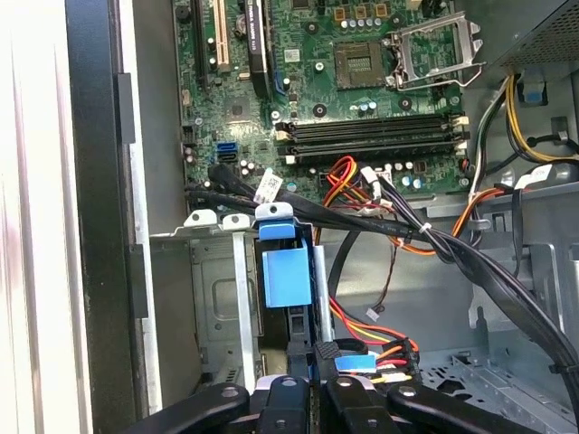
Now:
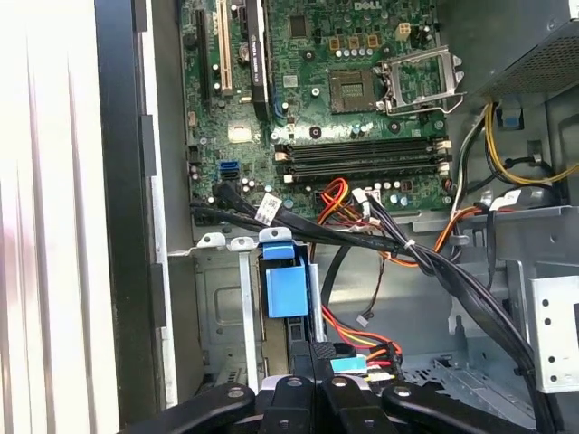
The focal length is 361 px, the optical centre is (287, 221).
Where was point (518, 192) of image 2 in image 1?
[549, 166]
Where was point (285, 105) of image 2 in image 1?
[286, 81]
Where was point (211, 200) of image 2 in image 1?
[207, 184]
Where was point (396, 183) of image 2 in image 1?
[409, 164]
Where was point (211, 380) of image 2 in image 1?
[209, 379]
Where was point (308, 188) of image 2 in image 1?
[312, 170]
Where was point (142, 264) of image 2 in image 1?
[119, 245]
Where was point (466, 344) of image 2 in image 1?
[487, 340]
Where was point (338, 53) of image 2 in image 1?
[344, 24]
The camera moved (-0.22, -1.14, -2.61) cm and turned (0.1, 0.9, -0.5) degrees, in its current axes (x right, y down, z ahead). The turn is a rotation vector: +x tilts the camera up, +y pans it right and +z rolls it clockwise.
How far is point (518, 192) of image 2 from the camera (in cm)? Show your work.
In image 1: (549, 166)
Lens distortion: small
Without the rotation = (549, 166) rotated by (-0.1, -0.9, 0.5) degrees = (541, 169)
Shift in x = 541 − 518 = 23 px
Pixels from centre = 541 − 287 = 254 px
Depth = (focal length × move right − pixels from centre × move ahead) / shift = (361 × (-0.22) − 254 × (-2.61)) / 23 = (-79.42 − (-662.94)) / 23 = 583.52 / 23 = 25.4 cm
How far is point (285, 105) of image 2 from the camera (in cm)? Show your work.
In image 1: (286, 81)
Lens distortion: small
Without the rotation = (286, 81) rotated by (-0.1, -0.9, 0.5) degrees = (282, 82)
Shift in y = 82 − 105 = -23 px
Pixels from centre = 82 − 221 = -139 px
Depth = (focal length × move down − pixels from centre × move ahead) / shift = (361 × (-1.14) − (-139) × (-2.61)) / (-23) = (-411.54 − 362.79) / (-23) = -774.33 / (-23) = 33.7 cm
